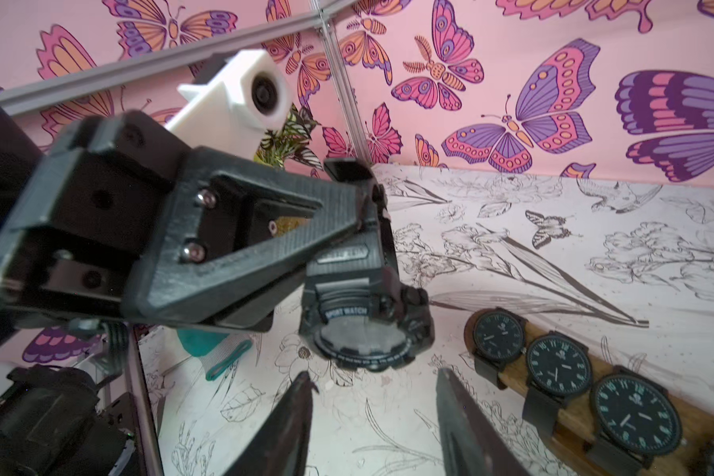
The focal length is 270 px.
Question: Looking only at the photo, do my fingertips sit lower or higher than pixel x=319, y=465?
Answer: In the photo, the fingertips appear higher than pixel x=319, y=465.

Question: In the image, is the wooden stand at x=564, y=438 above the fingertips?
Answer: No.

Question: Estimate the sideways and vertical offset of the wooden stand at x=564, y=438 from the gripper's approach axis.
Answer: Aligning the claw with the wooden stand at x=564, y=438 in gripper coordinates takes 144 millimetres right and 133 millimetres down.

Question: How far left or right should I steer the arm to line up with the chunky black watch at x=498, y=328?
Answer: For the chunky black watch at x=498, y=328: 104 millimetres right.

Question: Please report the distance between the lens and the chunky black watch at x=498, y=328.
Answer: 226 millimetres, roughly.

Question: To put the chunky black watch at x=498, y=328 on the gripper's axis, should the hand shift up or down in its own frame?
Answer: In the tool frame, the vertical direction toward the chunky black watch at x=498, y=328 is down.

